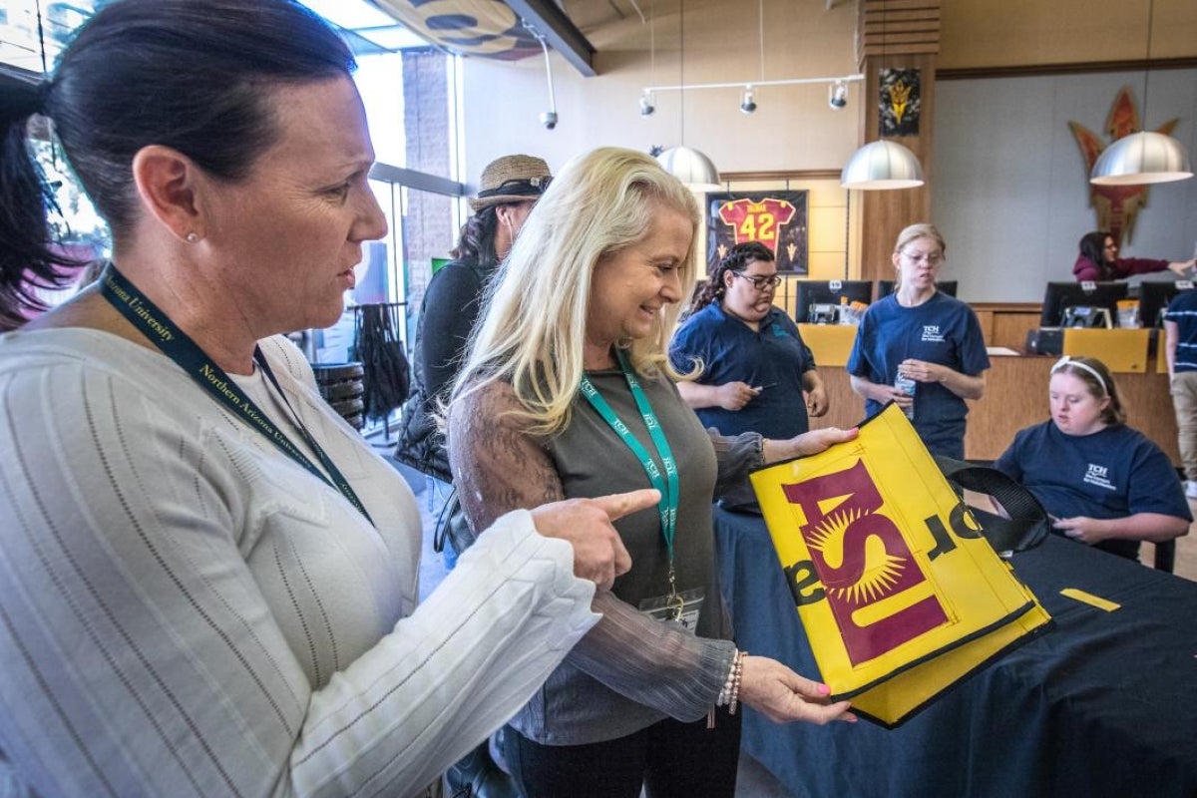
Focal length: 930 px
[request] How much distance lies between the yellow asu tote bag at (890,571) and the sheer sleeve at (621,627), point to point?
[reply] 0.38 m
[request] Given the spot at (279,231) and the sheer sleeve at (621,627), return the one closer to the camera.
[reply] the spot at (279,231)
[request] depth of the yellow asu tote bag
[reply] 1.26 m
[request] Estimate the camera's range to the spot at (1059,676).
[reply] 1.46 m
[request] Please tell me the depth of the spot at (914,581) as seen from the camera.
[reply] 1.25 m
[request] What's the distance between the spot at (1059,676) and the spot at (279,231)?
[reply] 1.32 m
